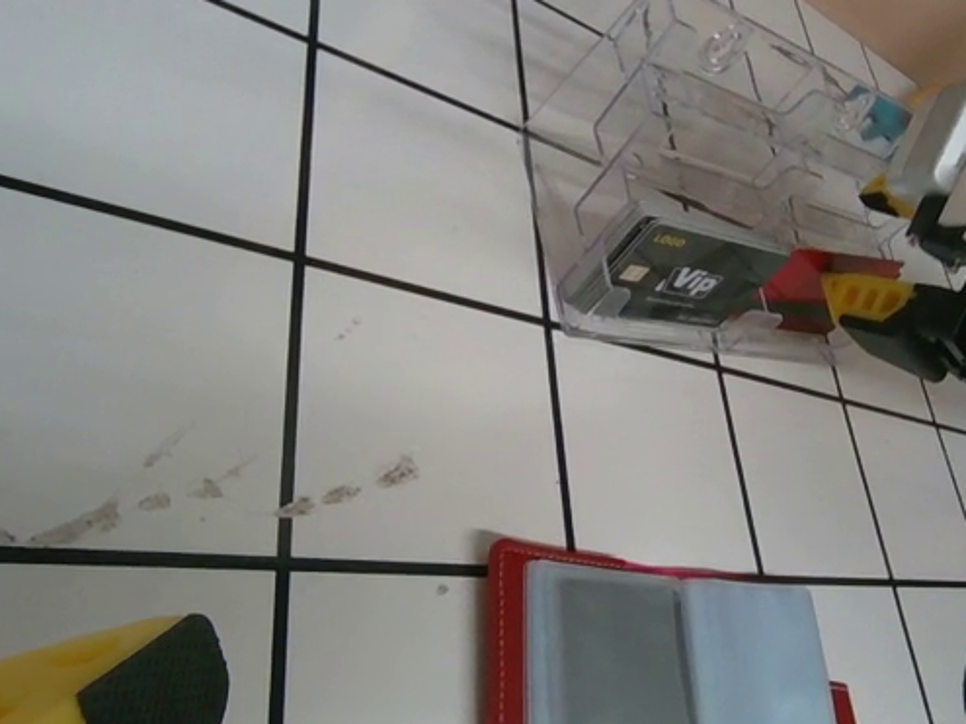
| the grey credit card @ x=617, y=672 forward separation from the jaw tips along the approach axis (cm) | 11.2 |
